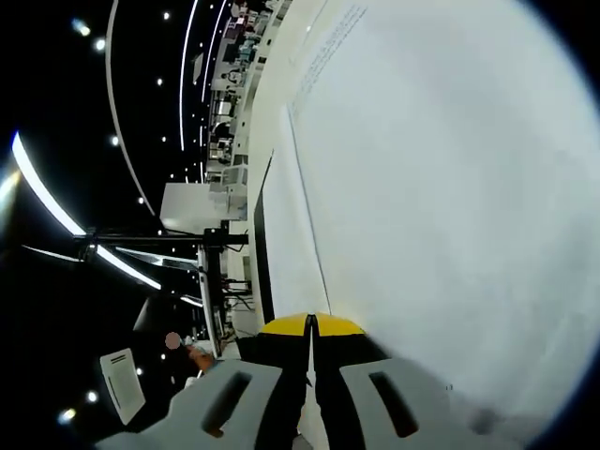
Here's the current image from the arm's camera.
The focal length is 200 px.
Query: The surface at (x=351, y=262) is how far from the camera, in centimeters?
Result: 11 centimetres, roughly.
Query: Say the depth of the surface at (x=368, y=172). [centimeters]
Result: Around 10 centimetres.
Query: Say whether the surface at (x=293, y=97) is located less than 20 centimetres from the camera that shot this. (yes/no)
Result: no
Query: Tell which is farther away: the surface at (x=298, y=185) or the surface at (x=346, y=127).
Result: The surface at (x=298, y=185) is deeper.
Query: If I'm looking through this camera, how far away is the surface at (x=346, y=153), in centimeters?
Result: The surface at (x=346, y=153) sits about 11 centimetres away.
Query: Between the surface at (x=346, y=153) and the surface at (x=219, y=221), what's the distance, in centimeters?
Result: I get 450 centimetres.
